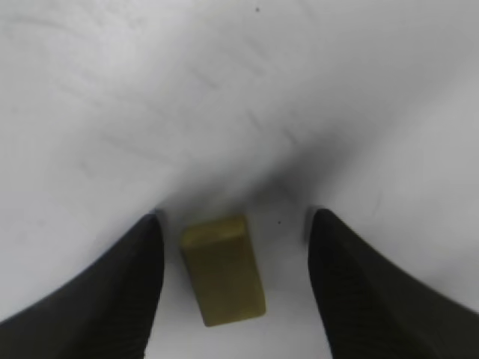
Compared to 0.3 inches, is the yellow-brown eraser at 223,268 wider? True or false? true
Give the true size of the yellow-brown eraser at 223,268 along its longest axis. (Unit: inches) I'd guess 1.4 inches.
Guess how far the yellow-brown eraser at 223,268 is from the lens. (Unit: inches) Estimated at 4.6 inches.
